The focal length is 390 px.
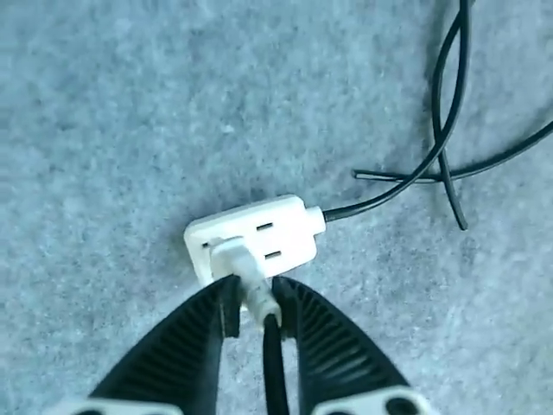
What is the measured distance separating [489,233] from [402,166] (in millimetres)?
50

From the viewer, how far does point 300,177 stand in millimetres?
142

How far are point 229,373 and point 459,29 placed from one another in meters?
0.159

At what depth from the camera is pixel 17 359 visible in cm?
15.2

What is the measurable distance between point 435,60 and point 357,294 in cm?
9.4

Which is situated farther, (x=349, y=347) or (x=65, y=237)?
(x=65, y=237)

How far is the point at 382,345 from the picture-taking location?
17.5 centimetres

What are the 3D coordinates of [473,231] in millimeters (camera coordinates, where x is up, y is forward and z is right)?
(-10, 160, 76)

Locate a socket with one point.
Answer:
(281, 228)

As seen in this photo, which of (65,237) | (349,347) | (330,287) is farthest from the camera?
(330,287)

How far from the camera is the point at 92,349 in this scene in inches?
6.08

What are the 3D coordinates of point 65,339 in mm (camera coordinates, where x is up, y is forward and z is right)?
(-51, 151, -85)

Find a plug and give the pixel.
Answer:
(238,260)

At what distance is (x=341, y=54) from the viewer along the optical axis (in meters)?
0.130

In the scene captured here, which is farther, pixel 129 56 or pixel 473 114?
pixel 473 114

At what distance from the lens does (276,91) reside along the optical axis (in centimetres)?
13.1

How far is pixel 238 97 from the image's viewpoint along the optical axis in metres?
0.130

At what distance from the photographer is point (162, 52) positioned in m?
0.122

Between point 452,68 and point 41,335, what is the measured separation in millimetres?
181
